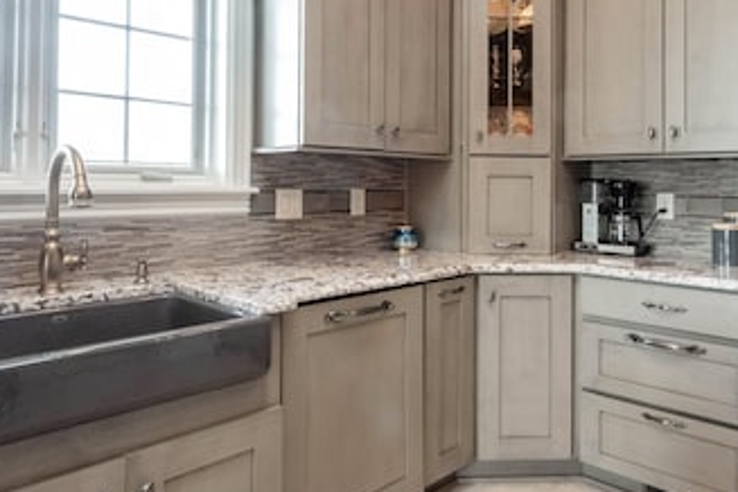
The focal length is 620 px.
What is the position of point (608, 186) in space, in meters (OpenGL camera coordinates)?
(1.14, 0.28, -2.83)

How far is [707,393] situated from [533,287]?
0.73 meters

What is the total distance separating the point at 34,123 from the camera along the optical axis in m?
2.04

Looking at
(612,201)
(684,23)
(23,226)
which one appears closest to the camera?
(23,226)

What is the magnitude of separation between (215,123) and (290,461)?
1272 millimetres

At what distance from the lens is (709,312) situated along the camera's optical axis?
83.2 inches

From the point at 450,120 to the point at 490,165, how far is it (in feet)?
0.92

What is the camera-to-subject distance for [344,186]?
283cm

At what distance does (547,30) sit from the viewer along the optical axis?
2660 millimetres

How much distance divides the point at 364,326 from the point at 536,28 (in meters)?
1.57

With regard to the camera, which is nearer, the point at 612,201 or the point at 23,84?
the point at 23,84

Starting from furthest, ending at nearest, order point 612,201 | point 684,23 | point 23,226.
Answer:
point 612,201 → point 684,23 → point 23,226

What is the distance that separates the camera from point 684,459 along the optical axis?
224cm

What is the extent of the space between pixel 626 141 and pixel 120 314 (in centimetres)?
204

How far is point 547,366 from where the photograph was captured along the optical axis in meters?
2.56

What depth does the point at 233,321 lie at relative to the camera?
1.67 meters

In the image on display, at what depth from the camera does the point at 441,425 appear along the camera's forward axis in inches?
97.1

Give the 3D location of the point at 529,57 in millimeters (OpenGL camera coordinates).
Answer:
(738, 860, -2700)

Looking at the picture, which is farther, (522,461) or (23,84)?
(522,461)

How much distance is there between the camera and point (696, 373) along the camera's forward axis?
2175 millimetres

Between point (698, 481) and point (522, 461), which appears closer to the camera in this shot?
point (698, 481)

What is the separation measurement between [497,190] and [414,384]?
3.19 feet

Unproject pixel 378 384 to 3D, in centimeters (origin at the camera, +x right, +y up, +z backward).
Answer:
(5, -46, -218)
